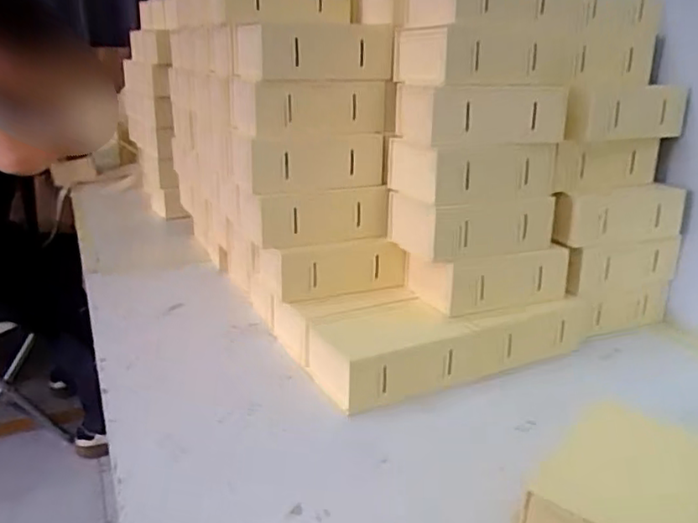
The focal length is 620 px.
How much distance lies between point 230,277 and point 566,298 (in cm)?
46.5

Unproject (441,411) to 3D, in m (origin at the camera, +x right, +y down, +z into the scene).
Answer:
(0.092, 0.148, 0.609)

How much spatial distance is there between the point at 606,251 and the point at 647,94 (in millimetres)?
201

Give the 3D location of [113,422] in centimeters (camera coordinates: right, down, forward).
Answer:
(-22.2, 15.1, 58.2)

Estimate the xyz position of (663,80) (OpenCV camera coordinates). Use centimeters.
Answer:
(39.8, -23.0, 78.1)

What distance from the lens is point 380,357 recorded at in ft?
1.959

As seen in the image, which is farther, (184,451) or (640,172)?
(640,172)

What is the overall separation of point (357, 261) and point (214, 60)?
33.1 centimetres

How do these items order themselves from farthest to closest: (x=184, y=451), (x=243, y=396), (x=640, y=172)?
(x=640, y=172) → (x=243, y=396) → (x=184, y=451)

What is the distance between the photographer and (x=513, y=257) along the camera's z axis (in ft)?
2.322

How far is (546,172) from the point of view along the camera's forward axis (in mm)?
710

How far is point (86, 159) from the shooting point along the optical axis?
1550 mm

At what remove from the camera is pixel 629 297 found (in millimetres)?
787

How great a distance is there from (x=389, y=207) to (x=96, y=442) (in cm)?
125.0

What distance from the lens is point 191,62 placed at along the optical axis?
93.1 cm

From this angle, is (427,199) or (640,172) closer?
(427,199)

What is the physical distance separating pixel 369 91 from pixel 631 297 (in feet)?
1.382

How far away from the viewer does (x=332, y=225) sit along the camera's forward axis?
0.738 meters

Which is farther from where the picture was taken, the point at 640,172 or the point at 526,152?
the point at 640,172

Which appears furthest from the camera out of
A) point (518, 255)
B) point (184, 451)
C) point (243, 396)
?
point (518, 255)

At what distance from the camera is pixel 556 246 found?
0.733m

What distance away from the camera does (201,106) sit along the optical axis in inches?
35.30

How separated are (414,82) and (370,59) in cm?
5.8
